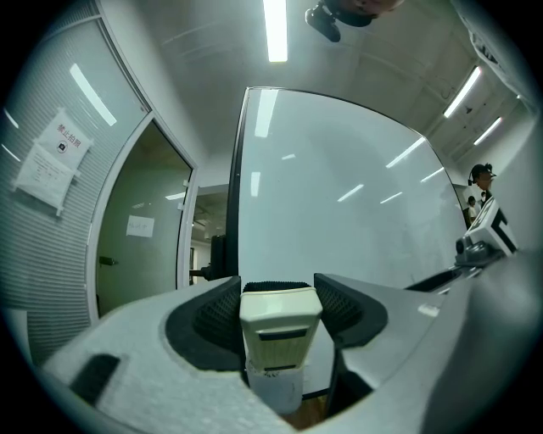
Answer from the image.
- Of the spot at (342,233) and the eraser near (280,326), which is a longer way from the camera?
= spot at (342,233)
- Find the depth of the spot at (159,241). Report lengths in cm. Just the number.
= 101.2
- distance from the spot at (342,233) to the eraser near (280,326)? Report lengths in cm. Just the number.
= 19.6
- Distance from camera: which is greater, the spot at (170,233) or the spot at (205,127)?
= spot at (205,127)
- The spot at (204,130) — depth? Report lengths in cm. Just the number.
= 161.5
